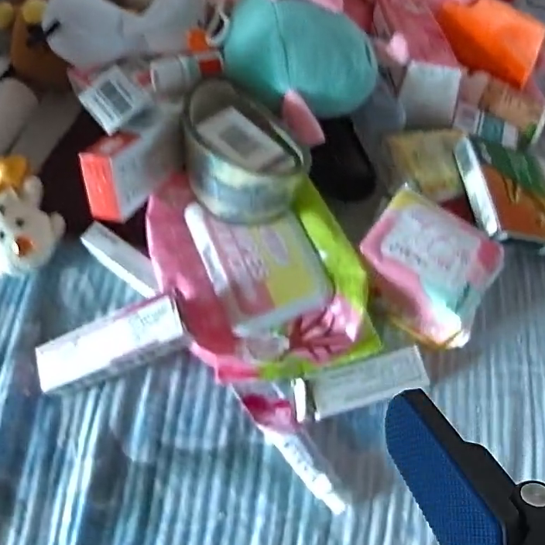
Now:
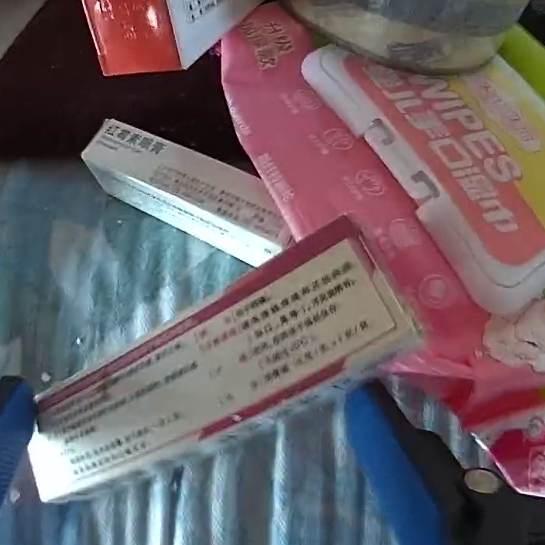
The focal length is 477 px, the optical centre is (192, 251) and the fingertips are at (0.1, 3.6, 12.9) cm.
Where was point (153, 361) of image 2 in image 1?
[97, 333]
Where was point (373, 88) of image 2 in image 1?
[211, 228]
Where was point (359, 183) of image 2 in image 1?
[191, 272]
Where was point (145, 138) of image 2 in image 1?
[109, 236]
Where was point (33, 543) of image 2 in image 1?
[31, 415]
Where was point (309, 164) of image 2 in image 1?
[172, 261]
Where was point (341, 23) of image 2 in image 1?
[202, 196]
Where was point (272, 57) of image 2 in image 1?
[171, 206]
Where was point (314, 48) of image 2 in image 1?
[192, 203]
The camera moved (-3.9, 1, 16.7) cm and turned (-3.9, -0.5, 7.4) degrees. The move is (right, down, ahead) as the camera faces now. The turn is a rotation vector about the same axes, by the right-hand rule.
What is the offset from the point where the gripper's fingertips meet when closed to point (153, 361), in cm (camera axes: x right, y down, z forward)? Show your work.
Match in image 1: (97, 333)
Lens distortion: small
With the camera's turn undone = (97, 333) rotated by (3.9, 0.5, -7.4) degrees = (111, 311)
Parallax in y = 311 − 361 = -50 px
Pixels from centre = 311 − 251 = 60 px
Depth = (focal length × move down − pixels from centre × move ahead) / parallax = (477 × 1 − 60 × 16.7) / (-50) = (477 − 1002) / (-50) = -525 / (-50) = 10.5 cm
Right of the camera = (x − centre x) × depth / focal length = (153 − 192) × 10.5 / 477 = -0.9 cm
Down from the camera = (y − centre y) × depth / focal length = (361 − 251) × 10.5 / 477 = 2.4 cm
From the fingertips = (right, down, depth) − fingertips = (-0.9, 2.4, 10.5) − (0.1, 3.6, 12.9) = (-1.0, -1.2, -2.4) cm
If I closed now, would that point be between the fingertips? maybe
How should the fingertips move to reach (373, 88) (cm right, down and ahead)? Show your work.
Match in image 1: (211, 228)
Lens distortion: too large to triangulate
Estimated depth ≈ 11.8 cm
Right of the camera ≈ 4.9 cm
Down from the camera ≈ -4.4 cm
From the fingertips = (right, down, depth) − fingertips = (4.9, -4.4, 11.8) − (0.1, 3.6, 12.9) = (4.8, -8.0, -1.1) cm
If I closed now, would that point be between the fingertips? no
